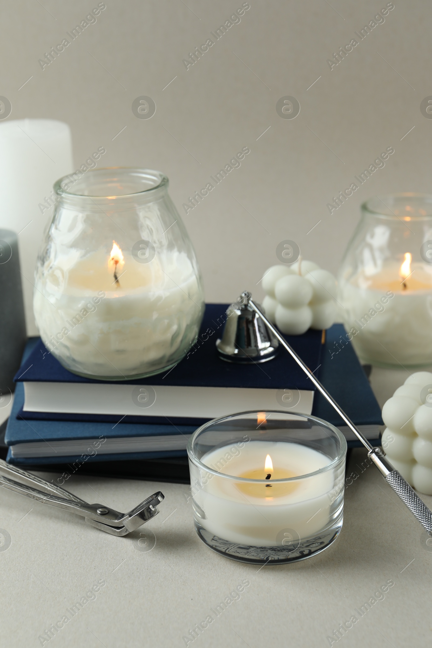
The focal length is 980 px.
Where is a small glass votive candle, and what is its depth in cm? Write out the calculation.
Pixel: (267, 486)
Endpoints: (190, 477), (343, 494)
Size in pixels = √((343 − 190)² + (494 − 477)²) = 154 px
True size ≈ 7.8 cm
Distance = focal length × true size / size in pixels = 980 × 7.8 / 154 = 49.6 cm
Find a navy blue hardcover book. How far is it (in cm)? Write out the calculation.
Pixel: (127, 433)
Endpoints: (7, 454), (370, 389)
Size in pixels = √((370 − 7)² + (454 − 389)²) = 369 px
True size ≈ 21.3 cm
Distance = focal length × true size / size in pixels = 980 × 21.3 / 369 = 56.6 cm
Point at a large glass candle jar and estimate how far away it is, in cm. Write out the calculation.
Pixel: (117, 277)
Endpoints: (111, 170), (123, 378)
Size in pixels = √((123 − 111)² + (378 − 170)²) = 208 px
True size ≈ 12.0 cm
Distance = focal length × true size / size in pixels = 980 × 12.0 / 208 = 56.5 cm
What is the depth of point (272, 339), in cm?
61.1
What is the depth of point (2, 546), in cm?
51.9
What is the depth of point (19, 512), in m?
0.547
